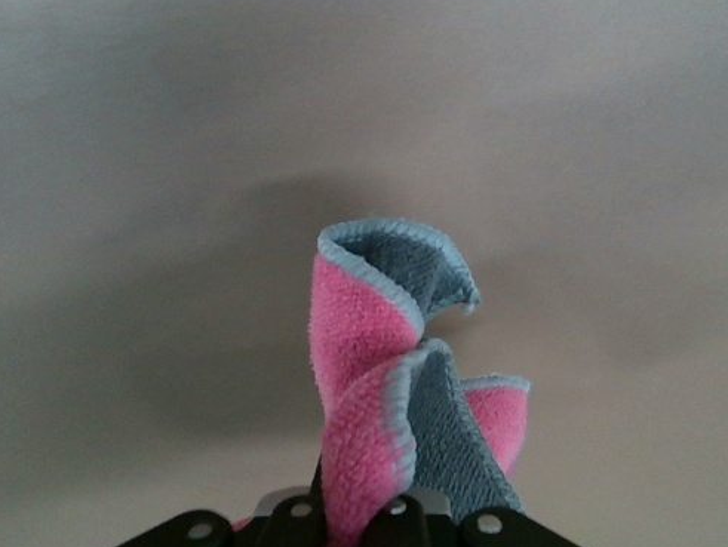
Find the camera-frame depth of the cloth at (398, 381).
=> 5.1 inches
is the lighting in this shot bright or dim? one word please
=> dim
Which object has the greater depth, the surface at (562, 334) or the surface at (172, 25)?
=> the surface at (562, 334)
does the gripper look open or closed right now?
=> closed on something
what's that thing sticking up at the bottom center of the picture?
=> it's a fuzzy pink and blue-grey cloth with stitched edges.
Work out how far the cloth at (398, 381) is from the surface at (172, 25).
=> 6.4 inches
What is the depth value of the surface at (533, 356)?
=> 11.3 inches
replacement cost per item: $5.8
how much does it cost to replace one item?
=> $5.8 per item
